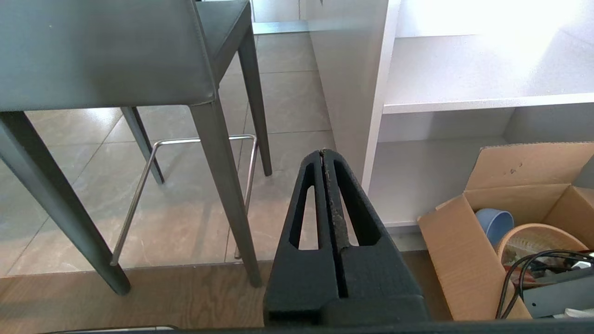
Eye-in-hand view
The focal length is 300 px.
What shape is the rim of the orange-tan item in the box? Round.
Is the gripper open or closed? It is closed.
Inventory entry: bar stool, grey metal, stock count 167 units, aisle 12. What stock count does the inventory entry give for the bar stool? The entry gives a stock count of 167 units.
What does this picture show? A black gripper points out over a floor, with a grey metal stool on the left and white shelves and an open cardboard box of assorted items on the right.
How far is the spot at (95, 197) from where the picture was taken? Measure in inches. 40.5
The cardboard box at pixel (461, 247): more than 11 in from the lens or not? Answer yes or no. yes
